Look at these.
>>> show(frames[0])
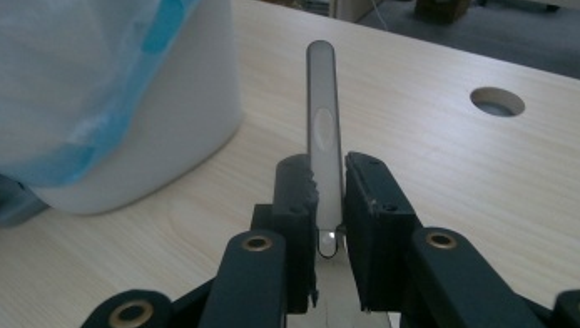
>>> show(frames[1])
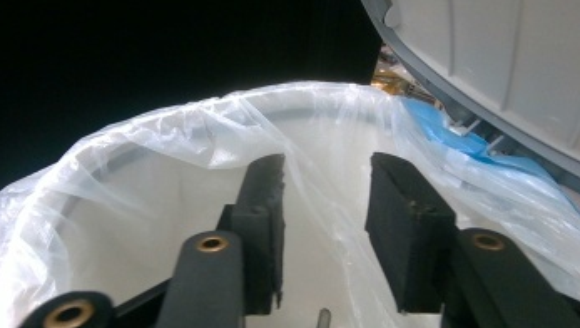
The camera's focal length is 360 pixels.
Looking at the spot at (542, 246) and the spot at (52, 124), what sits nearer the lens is the spot at (542, 246).
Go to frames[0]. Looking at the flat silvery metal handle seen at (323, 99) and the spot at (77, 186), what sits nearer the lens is the flat silvery metal handle seen at (323, 99).
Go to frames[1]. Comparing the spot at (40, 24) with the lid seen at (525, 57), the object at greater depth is the spot at (40, 24).
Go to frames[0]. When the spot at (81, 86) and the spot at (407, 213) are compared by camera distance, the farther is the spot at (81, 86).
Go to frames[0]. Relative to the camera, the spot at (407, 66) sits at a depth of 0.391 meters.
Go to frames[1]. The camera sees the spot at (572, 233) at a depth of 0.140 meters.
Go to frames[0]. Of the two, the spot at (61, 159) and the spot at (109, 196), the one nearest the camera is the spot at (61, 159).
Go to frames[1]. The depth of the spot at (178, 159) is 0.192 meters.
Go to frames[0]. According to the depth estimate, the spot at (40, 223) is 0.258 meters from the camera.
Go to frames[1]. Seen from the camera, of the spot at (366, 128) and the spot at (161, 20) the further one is the spot at (161, 20).
